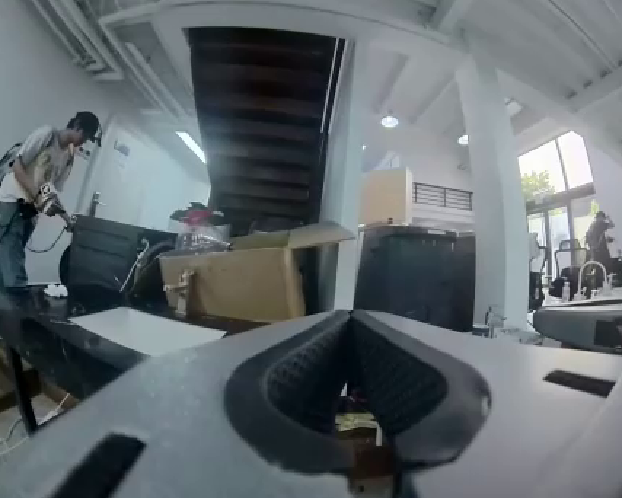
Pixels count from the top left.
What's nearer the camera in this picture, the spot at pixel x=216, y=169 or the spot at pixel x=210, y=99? the spot at pixel x=210, y=99
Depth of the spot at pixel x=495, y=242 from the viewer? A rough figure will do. ~3 feet
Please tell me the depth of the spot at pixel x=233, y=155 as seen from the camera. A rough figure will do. ~7 feet
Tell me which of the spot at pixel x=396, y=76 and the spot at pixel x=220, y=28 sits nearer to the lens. the spot at pixel x=220, y=28
